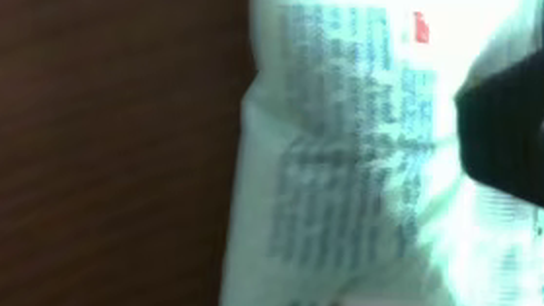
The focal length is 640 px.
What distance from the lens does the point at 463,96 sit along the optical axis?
0.097 metres

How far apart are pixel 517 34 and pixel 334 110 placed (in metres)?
0.033

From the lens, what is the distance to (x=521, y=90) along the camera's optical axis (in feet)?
0.293

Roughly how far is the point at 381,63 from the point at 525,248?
0.040 metres

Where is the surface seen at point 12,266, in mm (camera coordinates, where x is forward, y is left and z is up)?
(105, 40, -18)

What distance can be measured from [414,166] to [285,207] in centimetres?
2.0

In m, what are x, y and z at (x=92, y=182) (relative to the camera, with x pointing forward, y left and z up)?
(0.109, 0.029, -0.005)

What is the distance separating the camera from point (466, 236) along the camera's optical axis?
99mm

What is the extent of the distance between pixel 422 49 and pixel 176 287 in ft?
0.185

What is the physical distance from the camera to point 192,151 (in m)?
0.112

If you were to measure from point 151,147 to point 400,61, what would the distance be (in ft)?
0.146

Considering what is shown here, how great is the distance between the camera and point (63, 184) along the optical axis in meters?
0.108

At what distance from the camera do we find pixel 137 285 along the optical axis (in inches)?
4.26

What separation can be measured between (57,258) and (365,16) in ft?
0.204

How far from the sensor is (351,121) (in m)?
0.095

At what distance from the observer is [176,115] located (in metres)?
0.112

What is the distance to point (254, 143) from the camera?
9.8 centimetres

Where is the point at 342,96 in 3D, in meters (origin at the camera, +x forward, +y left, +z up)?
(0.095, -0.011, 0.008)
